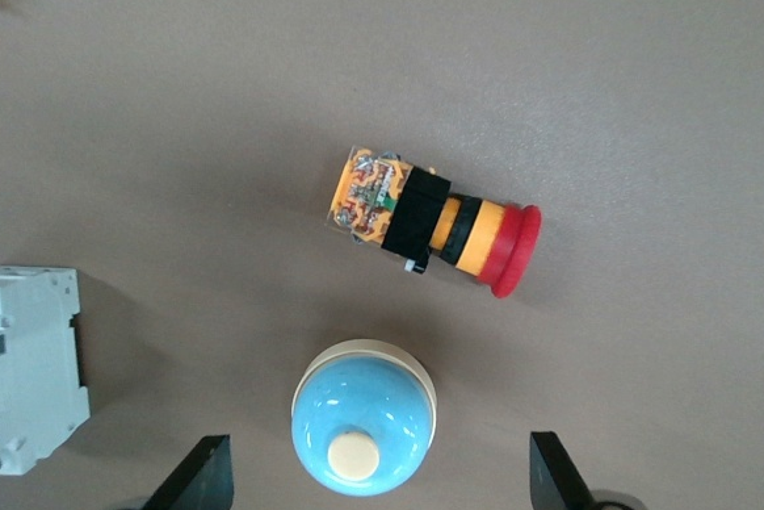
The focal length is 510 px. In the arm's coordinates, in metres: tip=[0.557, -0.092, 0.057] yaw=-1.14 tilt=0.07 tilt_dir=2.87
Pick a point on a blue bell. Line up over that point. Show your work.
Blue bell: pixel (364, 419)
Spot straight below the gripper: (389, 395)
Gap right in the image ≈ -0.009 m
Gap up in the image ≈ -0.008 m
Image right, in the arm's axes = (cos(yaw), sin(yaw)) = (cos(-1.14), sin(-1.14)) = (0.418, -0.909)
Image up, in the arm's axes = (-sin(yaw), cos(yaw)) = (0.909, 0.418)
Move = gap right × image right + gap up × image up = -0.009 × (0.418, -0.909) + (-0.008) × (0.909, 0.418) = (-0.011, 0.005) m
Goal = tip + move = (0.557, -0.092) + (-0.011, 0.005) = (0.546, -0.087) m
Distance to move = √((-0.011)² + 0.005²) = 0.012 m
Lined up already (within 0.02 m)? 0.012 < 0.02, so yes
